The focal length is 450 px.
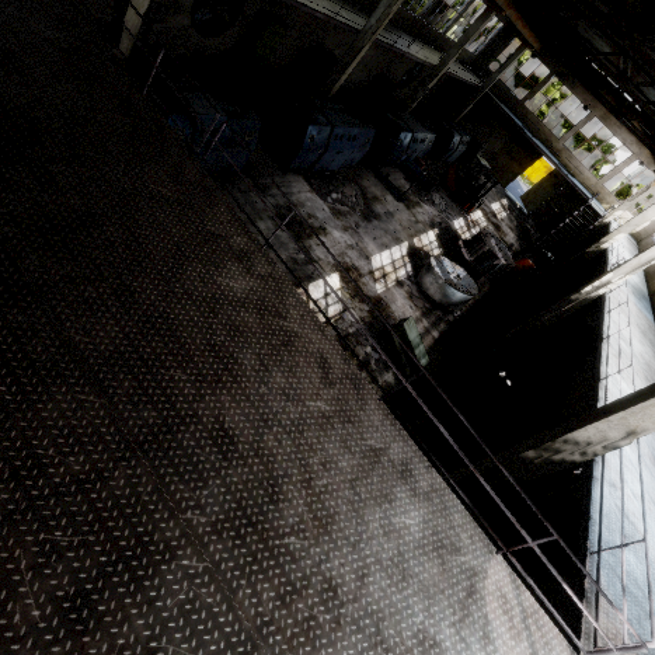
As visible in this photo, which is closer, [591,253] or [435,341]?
[435,341]

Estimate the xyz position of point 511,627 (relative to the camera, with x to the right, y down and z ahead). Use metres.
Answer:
(1.62, 2.65, 4.36)

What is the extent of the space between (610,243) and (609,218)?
10.0m

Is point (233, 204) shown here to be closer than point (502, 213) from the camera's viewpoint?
Yes

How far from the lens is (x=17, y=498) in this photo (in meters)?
2.46

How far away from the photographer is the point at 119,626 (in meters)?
2.48

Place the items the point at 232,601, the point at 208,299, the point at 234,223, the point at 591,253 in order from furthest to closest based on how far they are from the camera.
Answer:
the point at 591,253
the point at 234,223
the point at 208,299
the point at 232,601

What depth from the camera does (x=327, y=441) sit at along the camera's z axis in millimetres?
4136

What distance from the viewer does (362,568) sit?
3.67 m

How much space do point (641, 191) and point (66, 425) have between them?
35486 mm

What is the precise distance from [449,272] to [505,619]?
13.3 metres

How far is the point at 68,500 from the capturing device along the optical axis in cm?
261

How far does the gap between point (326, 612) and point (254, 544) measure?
27.0 inches

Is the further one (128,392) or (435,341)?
(435,341)

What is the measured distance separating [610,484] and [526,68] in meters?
38.2

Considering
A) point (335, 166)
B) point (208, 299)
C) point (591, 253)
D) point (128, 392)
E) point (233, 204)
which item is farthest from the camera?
point (591, 253)

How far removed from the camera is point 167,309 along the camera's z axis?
3766 mm

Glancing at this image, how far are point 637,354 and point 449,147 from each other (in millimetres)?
18796

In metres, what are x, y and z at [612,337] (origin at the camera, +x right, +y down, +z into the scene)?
(7.66, 0.20, 12.74)

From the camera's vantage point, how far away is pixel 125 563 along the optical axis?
2645 millimetres

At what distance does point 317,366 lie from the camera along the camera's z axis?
15.0ft

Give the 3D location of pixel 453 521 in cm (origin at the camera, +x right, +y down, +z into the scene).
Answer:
(121, 186, 464)

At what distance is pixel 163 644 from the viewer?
8.45ft
